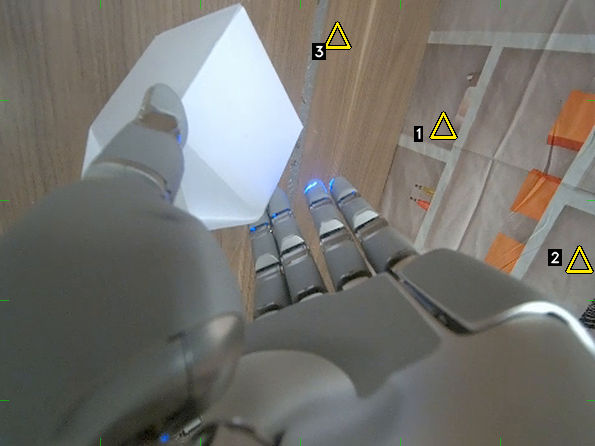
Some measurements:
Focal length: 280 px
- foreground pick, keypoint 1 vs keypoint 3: keypoint 3
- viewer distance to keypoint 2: 36.7 centimeters
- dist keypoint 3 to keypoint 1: 24.3 centimeters
